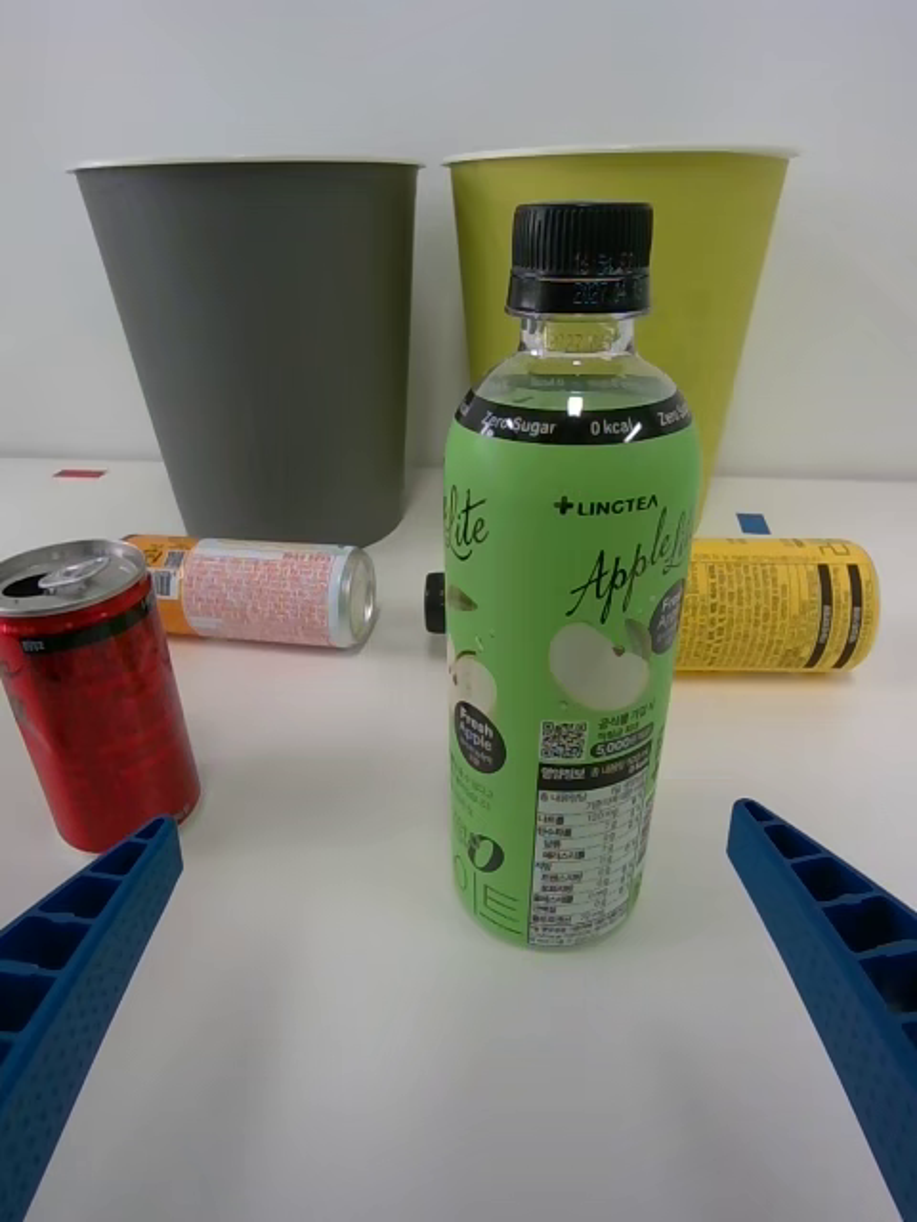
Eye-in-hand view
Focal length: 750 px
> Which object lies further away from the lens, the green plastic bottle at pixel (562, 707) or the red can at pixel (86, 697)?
the red can
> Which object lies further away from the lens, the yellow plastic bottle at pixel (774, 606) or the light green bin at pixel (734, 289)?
the light green bin
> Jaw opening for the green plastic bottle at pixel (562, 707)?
approximately 6.0cm
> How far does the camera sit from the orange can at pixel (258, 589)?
approximately 37.1cm
